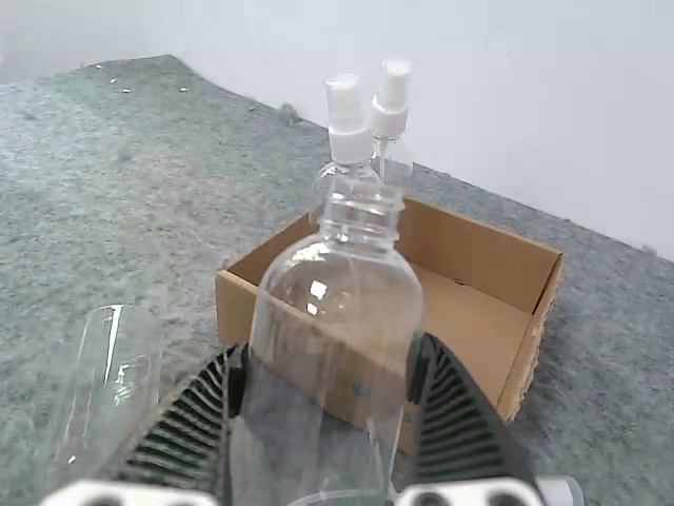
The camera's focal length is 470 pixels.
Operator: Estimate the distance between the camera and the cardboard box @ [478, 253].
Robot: 13.2 inches.
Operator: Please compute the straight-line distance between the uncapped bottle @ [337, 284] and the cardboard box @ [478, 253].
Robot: 9.3 inches.
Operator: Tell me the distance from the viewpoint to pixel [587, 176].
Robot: 16.8 inches.
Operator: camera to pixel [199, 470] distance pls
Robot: 3.4 inches.
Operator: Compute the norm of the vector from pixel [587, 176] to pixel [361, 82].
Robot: 9.8 inches.
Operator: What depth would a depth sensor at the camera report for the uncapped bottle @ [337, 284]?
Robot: 4.6 inches.
